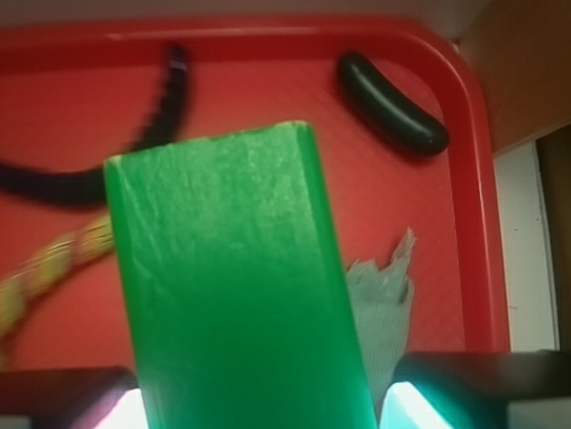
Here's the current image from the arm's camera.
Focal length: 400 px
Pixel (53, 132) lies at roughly 0.209 metres from the camera.
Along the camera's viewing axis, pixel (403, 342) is 0.216 metres out.
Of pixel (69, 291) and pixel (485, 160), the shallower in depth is pixel (69, 291).
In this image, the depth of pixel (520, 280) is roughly 0.246 metres.
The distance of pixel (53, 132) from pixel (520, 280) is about 0.286 metres.
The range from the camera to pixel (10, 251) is 0.197 metres.
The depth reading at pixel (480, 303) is 0.229 metres.
